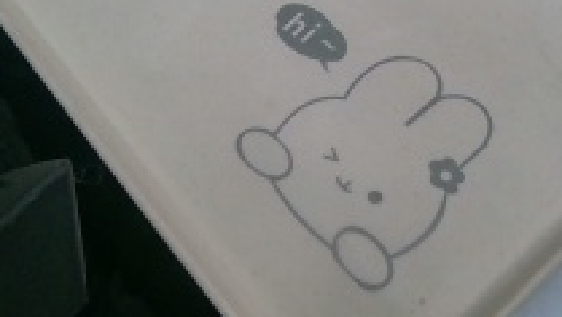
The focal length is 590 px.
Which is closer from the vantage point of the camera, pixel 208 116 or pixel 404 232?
pixel 404 232

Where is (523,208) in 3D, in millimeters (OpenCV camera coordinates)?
(74, 15, 175)

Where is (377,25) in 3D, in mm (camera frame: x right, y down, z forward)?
(36, -49, 211)

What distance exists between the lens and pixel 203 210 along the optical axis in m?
0.19

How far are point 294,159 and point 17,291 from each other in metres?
0.12

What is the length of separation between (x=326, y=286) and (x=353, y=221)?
21 mm

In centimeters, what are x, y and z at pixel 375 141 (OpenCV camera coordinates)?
(3.1, -0.6, 19.0)

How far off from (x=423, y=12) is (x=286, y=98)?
61 millimetres

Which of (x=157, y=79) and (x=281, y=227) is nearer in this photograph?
(x=281, y=227)

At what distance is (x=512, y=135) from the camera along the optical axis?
0.19 m

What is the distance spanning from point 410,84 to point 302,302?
8.2cm

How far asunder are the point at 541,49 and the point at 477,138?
4.4 cm

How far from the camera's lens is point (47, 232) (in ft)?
0.27

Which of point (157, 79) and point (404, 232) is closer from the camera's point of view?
point (404, 232)

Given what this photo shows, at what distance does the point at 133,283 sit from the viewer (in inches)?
7.37

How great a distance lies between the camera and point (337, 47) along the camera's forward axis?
20.9 centimetres

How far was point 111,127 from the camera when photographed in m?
0.20

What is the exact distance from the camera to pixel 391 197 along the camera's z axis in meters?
0.18

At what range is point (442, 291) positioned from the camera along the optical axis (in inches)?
6.56

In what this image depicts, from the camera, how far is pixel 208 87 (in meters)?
0.21

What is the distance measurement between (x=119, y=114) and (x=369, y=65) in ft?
0.29
